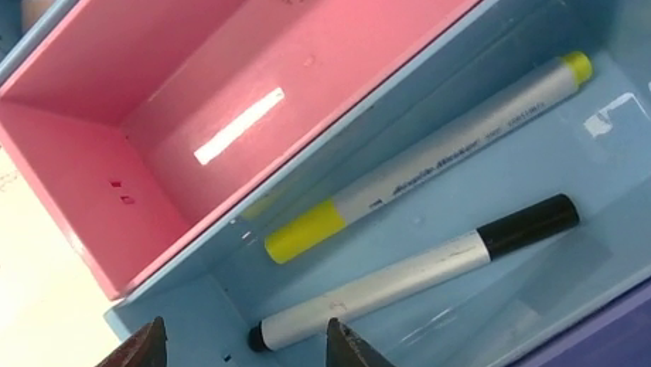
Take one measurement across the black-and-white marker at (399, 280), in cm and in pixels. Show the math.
True size ≈ 12.3 cm
Edge pixels: (249, 344), (575, 207)
Size in pixels = √((575 − 249)² + (344 − 207)²) = 354 px
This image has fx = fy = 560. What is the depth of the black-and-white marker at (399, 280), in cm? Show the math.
Depth = focal length × true size / size in pixels = 560 × 12.3 / 354 = 19.5 cm
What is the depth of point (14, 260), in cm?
25.8
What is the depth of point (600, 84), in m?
0.182
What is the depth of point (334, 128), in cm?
14.0
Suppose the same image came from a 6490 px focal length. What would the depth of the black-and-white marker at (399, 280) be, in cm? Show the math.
Depth = focal length × true size / size in pixels = 6490 × 12.3 / 354 = 225.5 cm
